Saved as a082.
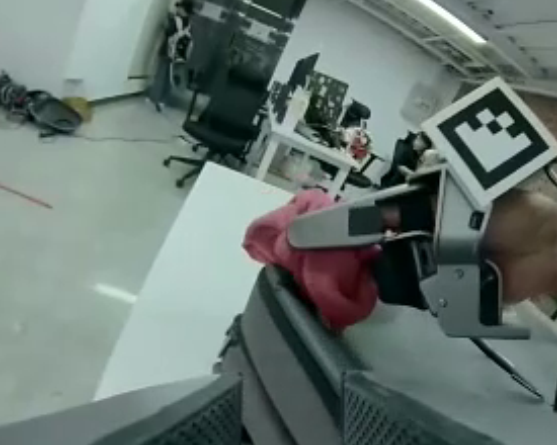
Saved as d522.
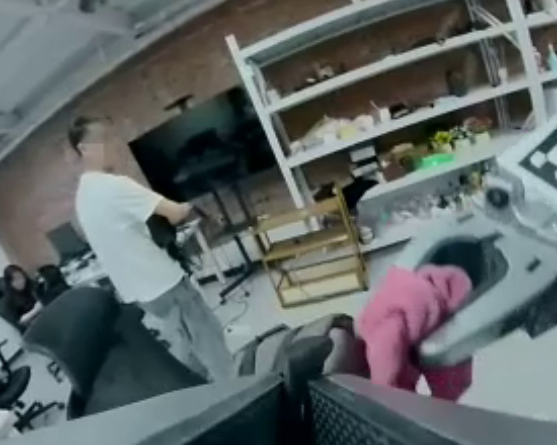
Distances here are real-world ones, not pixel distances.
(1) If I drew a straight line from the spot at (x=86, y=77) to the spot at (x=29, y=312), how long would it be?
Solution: Estimated: 243.6 cm.
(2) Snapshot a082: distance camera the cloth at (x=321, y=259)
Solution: Roughly 22.8 cm from the viewpoint.
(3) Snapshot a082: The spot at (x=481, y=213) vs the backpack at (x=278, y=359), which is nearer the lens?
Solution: Going with the spot at (x=481, y=213).
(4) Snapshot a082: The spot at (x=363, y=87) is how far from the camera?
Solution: That's 471.9 cm.
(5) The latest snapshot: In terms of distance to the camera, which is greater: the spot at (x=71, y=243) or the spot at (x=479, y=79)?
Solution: The farther one is the spot at (x=71, y=243).
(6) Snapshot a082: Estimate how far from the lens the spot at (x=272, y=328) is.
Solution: Maybe 23.1 cm.
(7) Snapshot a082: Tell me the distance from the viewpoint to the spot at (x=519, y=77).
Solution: 346.3 cm.
